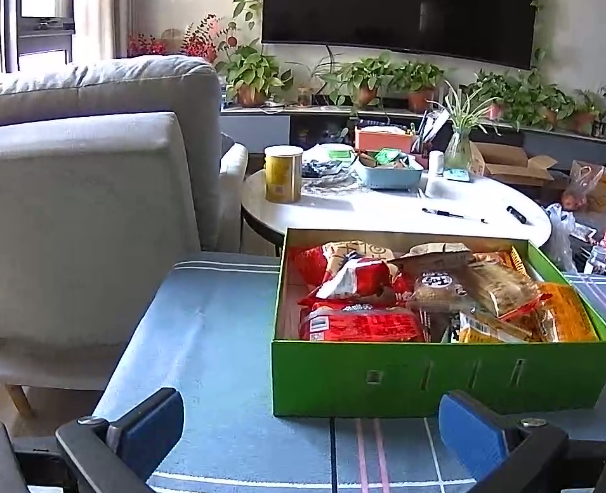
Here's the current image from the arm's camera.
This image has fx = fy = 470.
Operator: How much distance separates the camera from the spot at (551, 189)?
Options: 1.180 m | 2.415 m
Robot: 2.415 m
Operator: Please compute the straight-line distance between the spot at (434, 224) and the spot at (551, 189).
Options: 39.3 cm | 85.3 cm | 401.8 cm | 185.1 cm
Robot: 185.1 cm
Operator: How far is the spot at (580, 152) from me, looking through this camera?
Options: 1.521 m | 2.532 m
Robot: 2.532 m
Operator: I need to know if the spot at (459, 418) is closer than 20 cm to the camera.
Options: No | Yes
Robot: Yes
